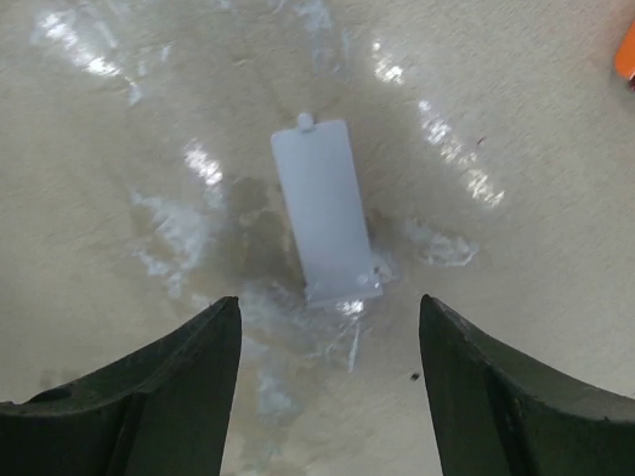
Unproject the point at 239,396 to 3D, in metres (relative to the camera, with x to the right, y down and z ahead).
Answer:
(-0.031, 0.063, 0.188)

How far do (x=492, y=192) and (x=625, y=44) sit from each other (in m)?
0.055

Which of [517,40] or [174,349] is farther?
[517,40]

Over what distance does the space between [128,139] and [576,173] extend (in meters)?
0.143

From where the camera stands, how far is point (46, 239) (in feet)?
0.533

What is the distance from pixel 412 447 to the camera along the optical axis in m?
0.198

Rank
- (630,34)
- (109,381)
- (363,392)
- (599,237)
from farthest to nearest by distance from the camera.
(363,392), (599,237), (630,34), (109,381)

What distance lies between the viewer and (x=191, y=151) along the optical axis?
0.150m

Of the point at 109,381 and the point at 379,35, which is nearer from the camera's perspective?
the point at 109,381

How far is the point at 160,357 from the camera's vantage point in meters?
0.095

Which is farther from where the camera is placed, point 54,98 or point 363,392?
point 363,392

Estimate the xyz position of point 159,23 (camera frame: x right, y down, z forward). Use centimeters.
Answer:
(-4.4, -6.0, 13.7)

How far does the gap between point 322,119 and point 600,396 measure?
0.346ft

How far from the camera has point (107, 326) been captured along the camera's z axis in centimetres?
17.5

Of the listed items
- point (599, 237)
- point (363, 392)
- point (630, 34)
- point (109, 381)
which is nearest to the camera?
point (109, 381)

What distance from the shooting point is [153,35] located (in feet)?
0.452

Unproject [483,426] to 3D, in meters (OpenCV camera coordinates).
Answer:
(0.030, 0.034, 0.084)

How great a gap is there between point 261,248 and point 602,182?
0.115 meters

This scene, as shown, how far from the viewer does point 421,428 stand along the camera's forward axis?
7.63 inches

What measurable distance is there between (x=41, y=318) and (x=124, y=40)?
0.103 m

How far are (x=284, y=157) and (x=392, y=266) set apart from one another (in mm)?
53

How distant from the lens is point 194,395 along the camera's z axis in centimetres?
9.9

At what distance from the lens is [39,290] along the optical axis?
0.558ft
